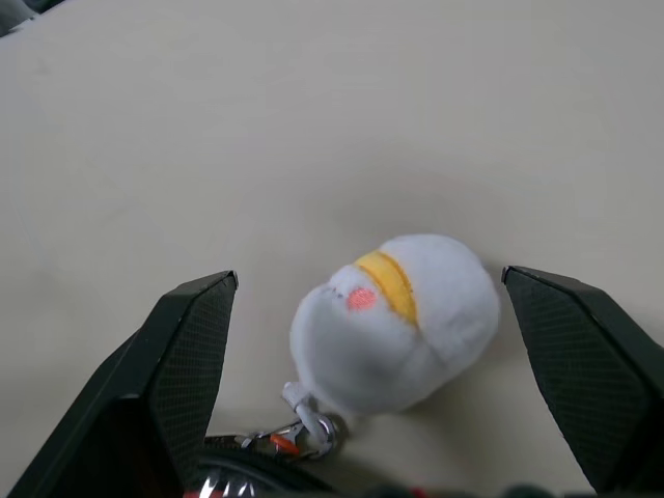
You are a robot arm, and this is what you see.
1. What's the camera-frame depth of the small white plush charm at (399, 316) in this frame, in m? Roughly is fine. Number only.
0.12
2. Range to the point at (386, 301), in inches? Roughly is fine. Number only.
5
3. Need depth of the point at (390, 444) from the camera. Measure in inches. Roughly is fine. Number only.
5
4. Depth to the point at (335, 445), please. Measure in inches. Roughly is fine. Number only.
5
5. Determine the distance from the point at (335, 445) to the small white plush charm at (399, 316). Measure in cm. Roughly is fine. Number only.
5
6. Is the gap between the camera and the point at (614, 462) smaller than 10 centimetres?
yes
